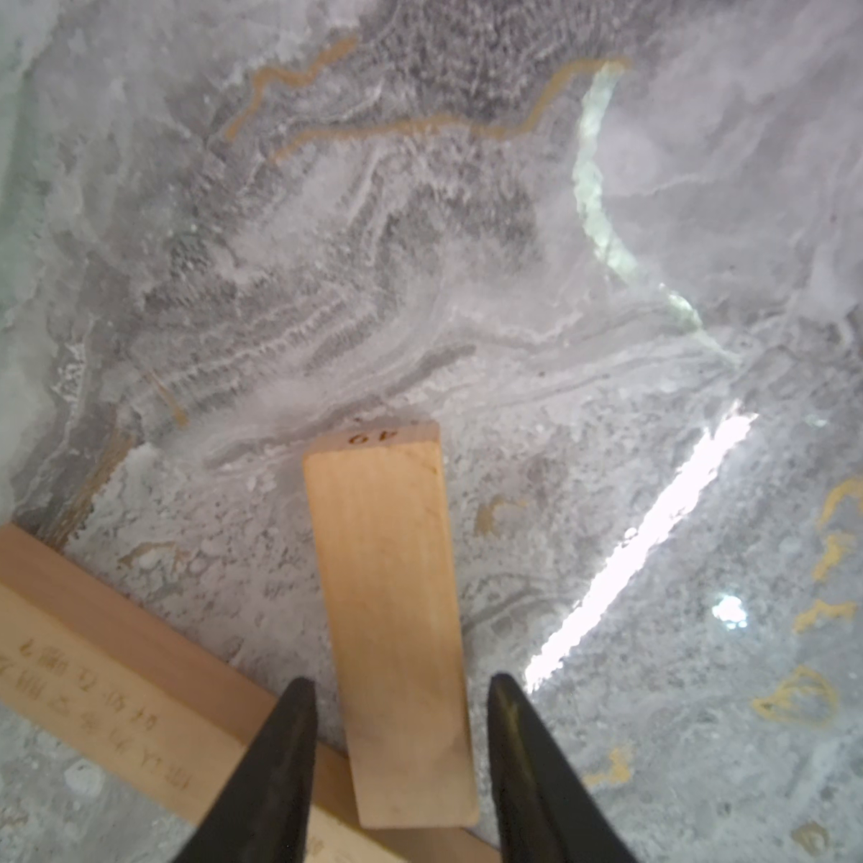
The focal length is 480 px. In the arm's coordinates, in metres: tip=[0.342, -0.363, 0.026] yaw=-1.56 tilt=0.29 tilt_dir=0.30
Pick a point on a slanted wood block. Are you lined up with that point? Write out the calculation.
Slanted wood block: pixel (383, 597)
Going straight down, the gripper lands at: (402, 697)
Offset right in the picture ~ -0.003 m
Offset up in the picture ~ 0.021 m
Picture right, in the arm's axes = (cos(yaw), sin(yaw)) = (cos(-1.56), sin(-1.56)) = (0.011, -1.000)
Picture up, in the arm's axes = (-sin(yaw), cos(yaw)) = (1.000, 0.011)
Move = offset right * picture right + offset up * picture up = -0.003 * (0.011, -1.000) + 0.021 * (1.000, 0.011) = (0.021, 0.003) m
New position = tip + move = (0.342, -0.363) + (0.021, 0.003) = (0.363, -0.360) m
Length of the move = sqrt(0.021**2 + 0.003**2) = 0.021 m
Lined up (within 0.02 m)? 0.021 >= 0.02, so no
